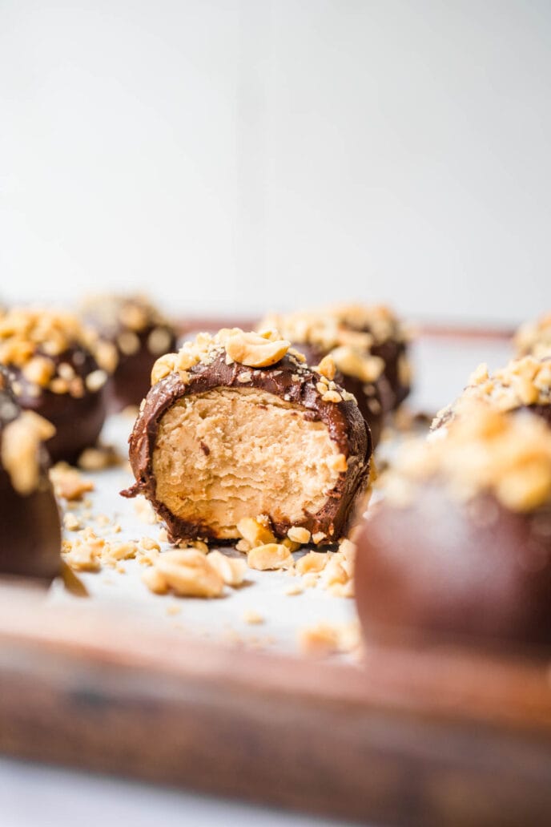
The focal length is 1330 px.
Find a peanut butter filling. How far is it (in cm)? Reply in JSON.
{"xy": [242, 459], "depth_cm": 19.6}
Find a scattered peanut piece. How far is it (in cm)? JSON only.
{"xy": [189, 574], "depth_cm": 17.9}
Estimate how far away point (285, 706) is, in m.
0.13
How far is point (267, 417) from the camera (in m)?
0.19
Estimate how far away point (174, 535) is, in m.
0.20
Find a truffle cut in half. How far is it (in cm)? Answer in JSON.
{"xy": [248, 440], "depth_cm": 19.6}
